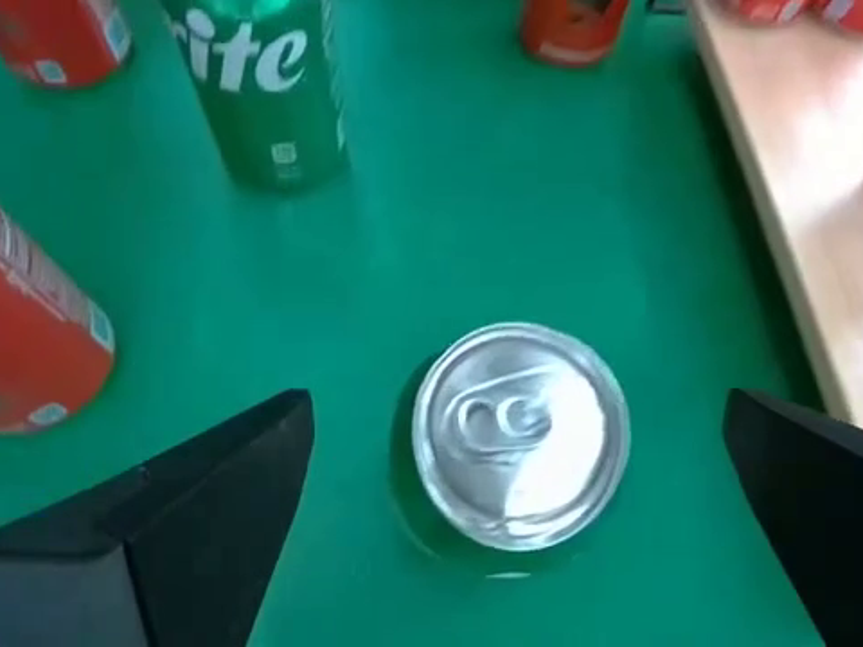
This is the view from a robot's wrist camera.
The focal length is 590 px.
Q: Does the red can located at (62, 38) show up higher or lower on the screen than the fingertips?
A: higher
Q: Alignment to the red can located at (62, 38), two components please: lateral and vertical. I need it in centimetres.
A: left by 21.8 cm, then up by 8.5 cm
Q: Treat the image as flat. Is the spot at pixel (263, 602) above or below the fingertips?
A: below
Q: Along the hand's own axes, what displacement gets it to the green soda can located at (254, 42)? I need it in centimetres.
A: left by 9.5 cm, then up by 7.6 cm, then forward by 14.6 cm
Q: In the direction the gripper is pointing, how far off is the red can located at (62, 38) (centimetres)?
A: 22.4 cm
